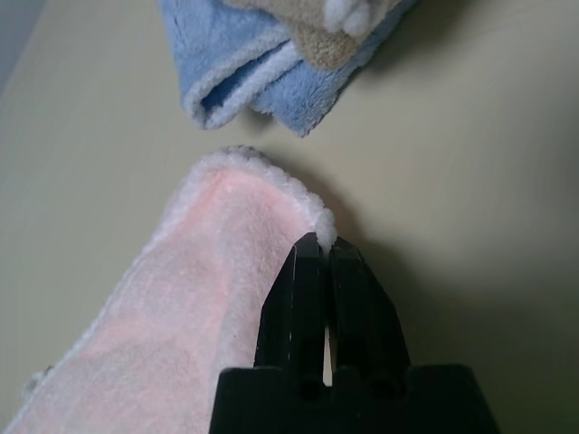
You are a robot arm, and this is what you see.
Prompt: I need to know which is nearer the camera, the spot at (200, 307) or the spot at (522, 351).
1) the spot at (200, 307)
2) the spot at (522, 351)
Response: 2

Prompt: Which is the more distant of the spot at (69, 212) and the spot at (397, 259)?
1) the spot at (69, 212)
2) the spot at (397, 259)
Response: 1

Prompt: Judge whether the spot at (420, 202) lies more than 5.6 cm away from the camera.
1) No
2) Yes
Response: 2

Prompt: Depth estimate for the spot at (541, 306), please.
1) 5.3 cm
2) 9.1 cm
Response: 2

Prompt: Does the spot at (446, 62) fall at a range of less than 30 cm from the camera?
1) Yes
2) No
Response: 1

Prompt: Based on this photo, what's the distance between the spot at (420, 202) and the spot at (69, 212)?
1) 33.6 cm
2) 21.1 cm
Response: 1

